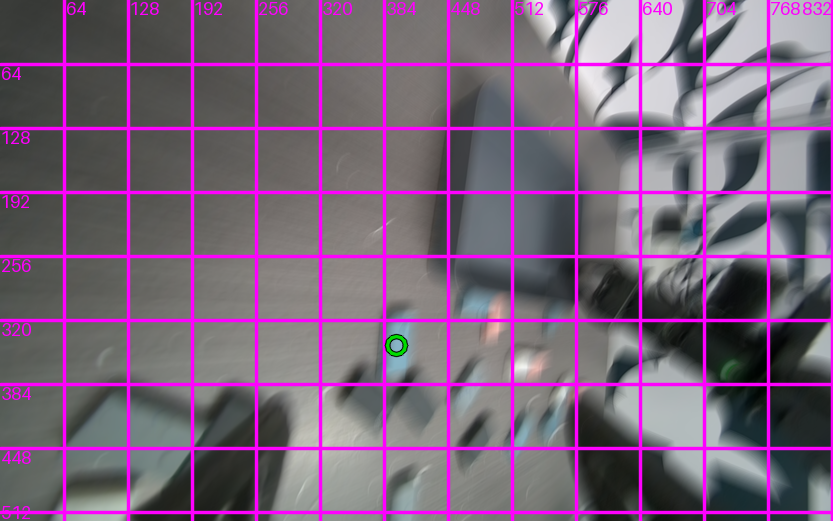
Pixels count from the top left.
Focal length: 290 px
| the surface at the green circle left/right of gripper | Left |
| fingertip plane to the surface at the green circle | 11.4 cm |
